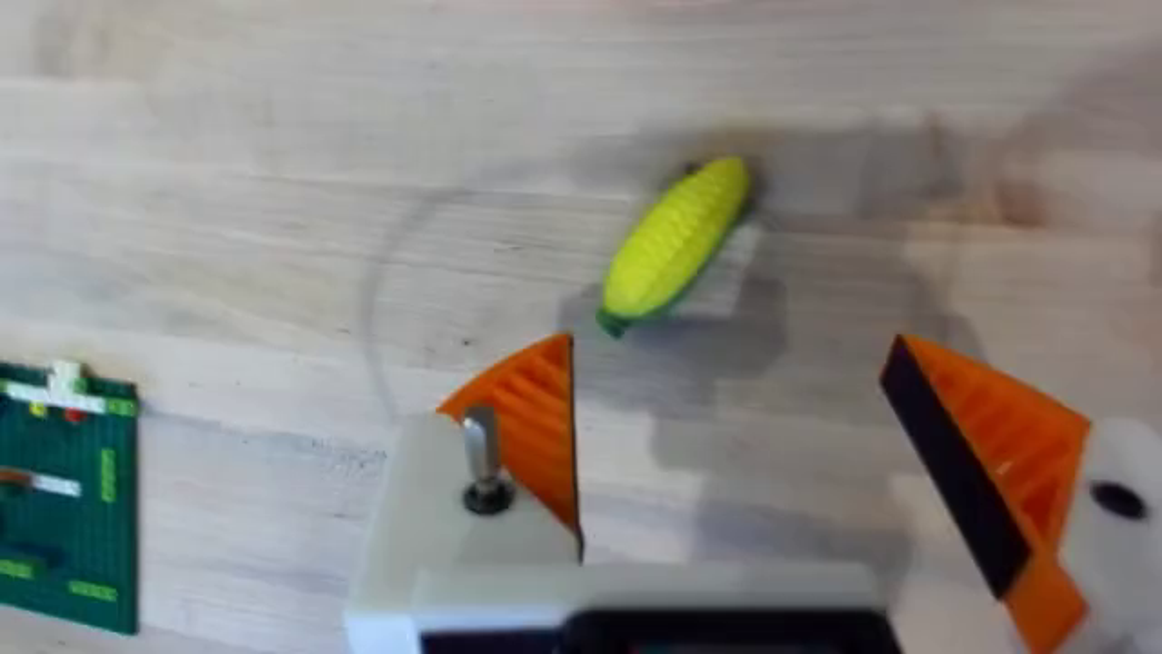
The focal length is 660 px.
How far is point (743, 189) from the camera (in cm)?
27.9
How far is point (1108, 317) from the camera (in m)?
0.272
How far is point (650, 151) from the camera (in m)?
0.302
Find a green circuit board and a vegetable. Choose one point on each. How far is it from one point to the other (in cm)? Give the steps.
Green circuit board: pixel (64, 491), depth ≈ 39.5 cm
Vegetable: pixel (676, 240), depth ≈ 27.6 cm
Gap across the image ≈ 37.3 cm
Depth gap = 39.5 − 27.6 = 11.9 cm
Distance = √(gap across the image² + depth gap²) = √(37.3² + 11.9²) = 39.2 cm
